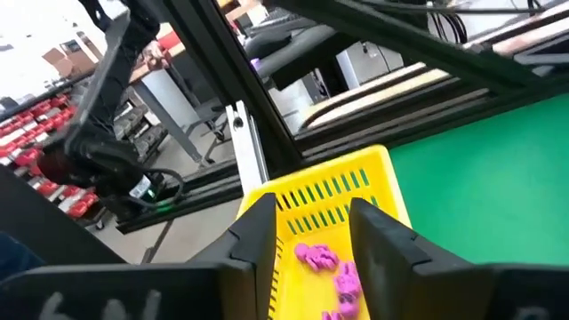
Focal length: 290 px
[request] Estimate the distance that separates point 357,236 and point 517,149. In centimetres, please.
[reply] 19.1 centimetres
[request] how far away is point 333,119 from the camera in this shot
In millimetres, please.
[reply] 332 millimetres
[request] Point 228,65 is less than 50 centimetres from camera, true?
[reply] yes
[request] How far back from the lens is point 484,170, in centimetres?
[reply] 21.1 centimetres
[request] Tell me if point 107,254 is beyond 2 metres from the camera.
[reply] no
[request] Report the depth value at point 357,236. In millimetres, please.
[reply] 92 millimetres
